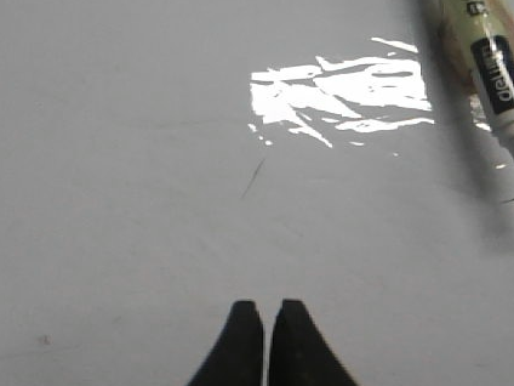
Which horizontal direction, as seen in the wrist camera image, should the uncapped black-tipped marker at pixel <481, 46> be moved so it's aligned with the gripper?
Answer:
left
Based on this camera view, which vertical direction (down or up) decreases the gripper's distance from the uncapped black-tipped marker at pixel <481, 46>?
Answer:
up
Determine whether the gripper lies to the right or left of the whiteboard at pixel <97, 148> in image coordinates.
Answer:
right
